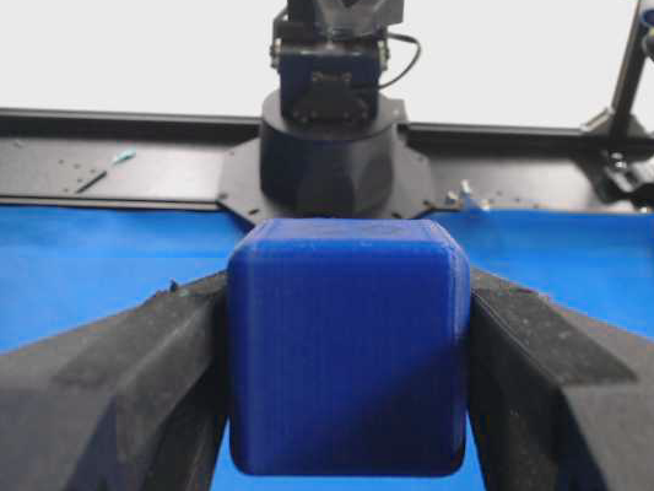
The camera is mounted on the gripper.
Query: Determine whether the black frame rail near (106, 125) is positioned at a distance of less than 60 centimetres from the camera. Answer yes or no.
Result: no
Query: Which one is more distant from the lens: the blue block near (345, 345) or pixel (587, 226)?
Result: pixel (587, 226)
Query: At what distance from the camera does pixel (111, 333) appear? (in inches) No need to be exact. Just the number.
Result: 5
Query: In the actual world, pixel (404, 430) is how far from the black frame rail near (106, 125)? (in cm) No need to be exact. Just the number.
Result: 79
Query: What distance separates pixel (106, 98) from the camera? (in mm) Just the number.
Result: 946
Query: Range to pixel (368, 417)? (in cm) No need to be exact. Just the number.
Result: 14
